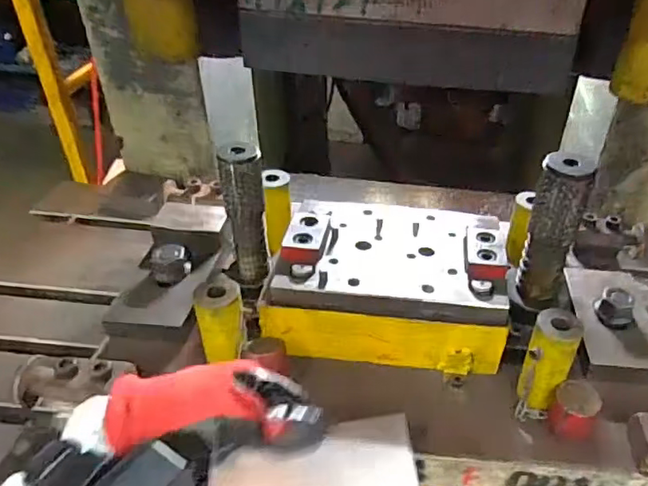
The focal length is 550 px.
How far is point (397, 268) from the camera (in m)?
0.54
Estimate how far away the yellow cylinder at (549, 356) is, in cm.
49.5
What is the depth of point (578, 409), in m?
0.46
